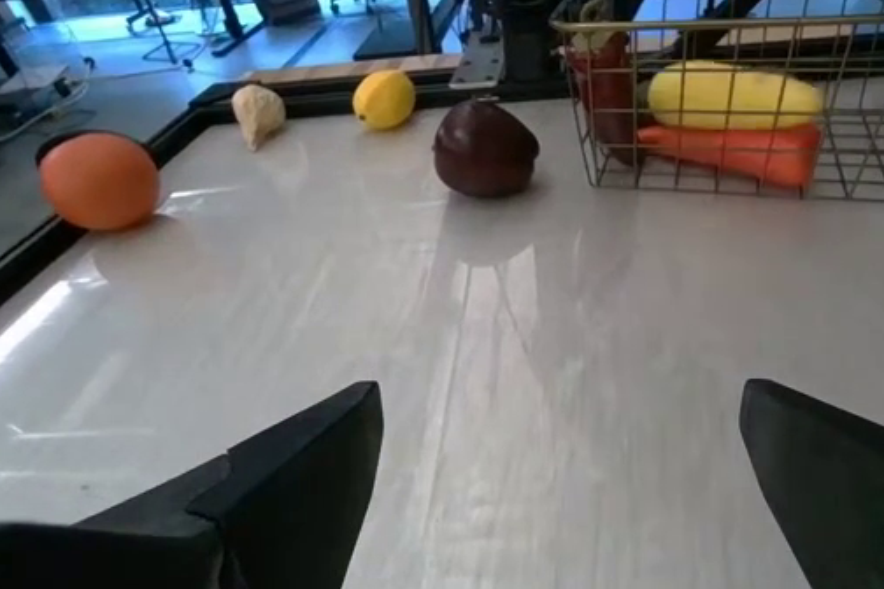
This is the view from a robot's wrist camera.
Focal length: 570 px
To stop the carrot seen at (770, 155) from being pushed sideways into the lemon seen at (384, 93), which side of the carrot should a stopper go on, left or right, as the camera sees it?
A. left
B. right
A
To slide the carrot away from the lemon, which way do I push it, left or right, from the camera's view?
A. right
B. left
A
